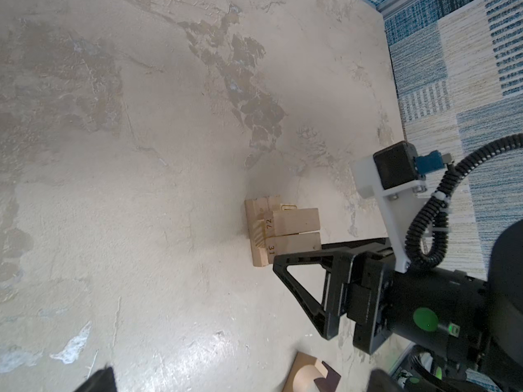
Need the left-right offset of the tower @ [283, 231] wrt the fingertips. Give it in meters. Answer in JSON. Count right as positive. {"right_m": 0.046}
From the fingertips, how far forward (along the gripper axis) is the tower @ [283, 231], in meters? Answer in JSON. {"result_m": 0.181}
